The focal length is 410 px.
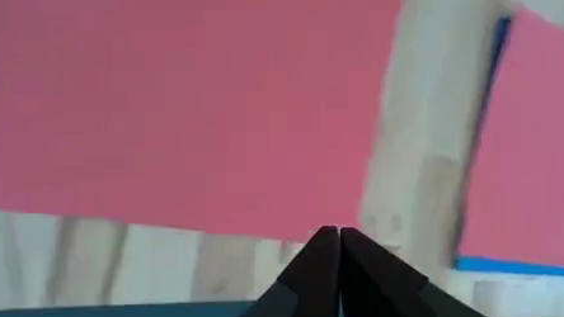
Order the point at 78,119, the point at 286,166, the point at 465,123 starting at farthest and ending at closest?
the point at 465,123, the point at 286,166, the point at 78,119

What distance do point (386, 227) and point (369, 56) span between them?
0.462 feet

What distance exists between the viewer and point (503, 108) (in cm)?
37.5

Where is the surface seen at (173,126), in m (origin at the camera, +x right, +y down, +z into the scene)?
(-0.071, -0.021, 0.277)

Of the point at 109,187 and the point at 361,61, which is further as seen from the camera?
the point at 361,61

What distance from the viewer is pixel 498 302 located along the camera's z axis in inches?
15.43

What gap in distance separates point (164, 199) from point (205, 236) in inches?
1.50

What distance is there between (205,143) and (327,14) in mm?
132

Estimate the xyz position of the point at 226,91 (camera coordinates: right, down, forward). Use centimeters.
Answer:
(-3.7, -4.6, 28.8)

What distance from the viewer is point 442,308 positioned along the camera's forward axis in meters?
0.061

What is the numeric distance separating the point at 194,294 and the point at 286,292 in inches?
9.48

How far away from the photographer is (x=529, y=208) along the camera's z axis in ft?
1.299

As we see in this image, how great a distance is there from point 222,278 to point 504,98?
29.9cm

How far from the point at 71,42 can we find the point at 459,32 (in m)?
0.299

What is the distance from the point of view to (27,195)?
25.0cm

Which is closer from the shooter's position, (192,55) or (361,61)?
(192,55)

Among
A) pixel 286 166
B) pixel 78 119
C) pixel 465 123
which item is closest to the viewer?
pixel 78 119

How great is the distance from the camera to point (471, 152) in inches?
14.42

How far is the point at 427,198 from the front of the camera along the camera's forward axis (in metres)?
0.353

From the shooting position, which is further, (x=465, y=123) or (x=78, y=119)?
(x=465, y=123)

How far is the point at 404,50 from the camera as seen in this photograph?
0.335 m

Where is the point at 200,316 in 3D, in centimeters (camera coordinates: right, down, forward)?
(-5.8, 11.2, 28.9)

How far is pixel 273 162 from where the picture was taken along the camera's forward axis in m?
0.303
